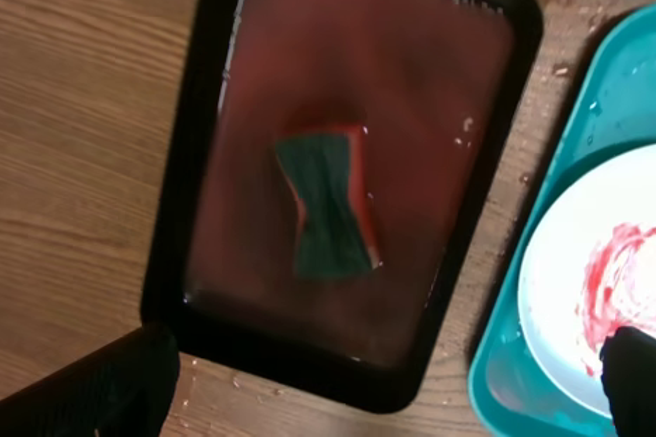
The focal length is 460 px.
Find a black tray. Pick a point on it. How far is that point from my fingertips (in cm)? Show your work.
Where the fingertips would meet: at (388, 346), depth ≈ 9.5 cm
Black tray: at (311, 368), depth ≈ 31.9 cm
Forward = object depth − fingertip depth = 31.9 − 9.5 = 22.4 cm
Right of the fingertips ≈ -5.6 cm
Down from the fingertips ≈ 9.5 cm
Distance = √(forward² + right² + down²) = √(22.4² + (-5.6)² + 9.5²) = 25.0 cm
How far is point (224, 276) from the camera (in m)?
0.323
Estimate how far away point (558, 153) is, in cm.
27.8
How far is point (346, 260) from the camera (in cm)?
28.9
